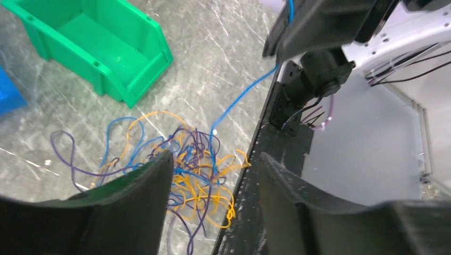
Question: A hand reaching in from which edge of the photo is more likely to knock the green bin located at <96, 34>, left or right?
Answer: left

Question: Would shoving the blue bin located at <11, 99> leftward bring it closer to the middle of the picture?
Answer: no

